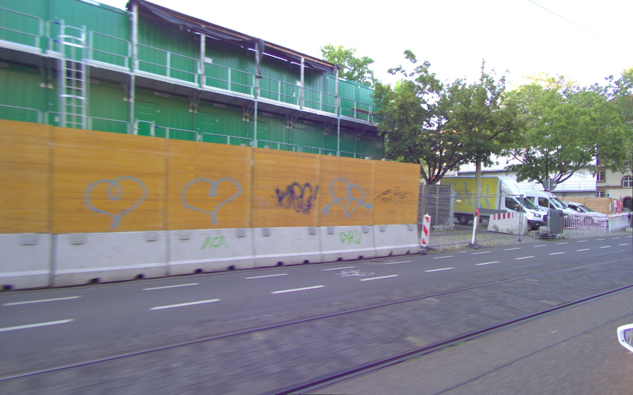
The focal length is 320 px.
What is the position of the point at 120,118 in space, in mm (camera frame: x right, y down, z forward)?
(-7720, -3048, 12606)

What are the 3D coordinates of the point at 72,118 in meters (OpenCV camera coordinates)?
(-8.92, -2.85, 11.74)

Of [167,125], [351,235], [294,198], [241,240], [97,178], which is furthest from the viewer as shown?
[167,125]

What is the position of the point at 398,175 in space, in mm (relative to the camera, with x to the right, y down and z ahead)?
(2674, -777, 10900)

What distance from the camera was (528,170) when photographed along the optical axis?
2685 cm

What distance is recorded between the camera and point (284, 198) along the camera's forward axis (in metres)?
8.85

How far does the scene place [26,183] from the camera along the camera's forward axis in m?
6.10

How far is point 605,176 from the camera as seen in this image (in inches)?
2103

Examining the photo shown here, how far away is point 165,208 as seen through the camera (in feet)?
24.2

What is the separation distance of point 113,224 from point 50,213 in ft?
3.48

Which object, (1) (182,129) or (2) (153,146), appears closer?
(2) (153,146)

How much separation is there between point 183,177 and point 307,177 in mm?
3267

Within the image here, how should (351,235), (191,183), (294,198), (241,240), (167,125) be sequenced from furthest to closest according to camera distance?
(167,125) → (351,235) → (294,198) → (241,240) → (191,183)

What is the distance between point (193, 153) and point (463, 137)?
13904 mm

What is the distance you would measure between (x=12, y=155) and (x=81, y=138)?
112 centimetres

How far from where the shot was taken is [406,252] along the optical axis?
36.3 ft

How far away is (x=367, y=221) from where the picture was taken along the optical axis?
33.9ft

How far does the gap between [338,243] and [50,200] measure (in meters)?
6.82

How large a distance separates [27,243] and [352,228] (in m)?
7.57

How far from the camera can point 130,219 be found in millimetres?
7003

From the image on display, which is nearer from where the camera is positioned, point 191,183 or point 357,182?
point 191,183

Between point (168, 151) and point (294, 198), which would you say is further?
point (294, 198)

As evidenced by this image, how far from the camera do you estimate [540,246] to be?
12292 millimetres
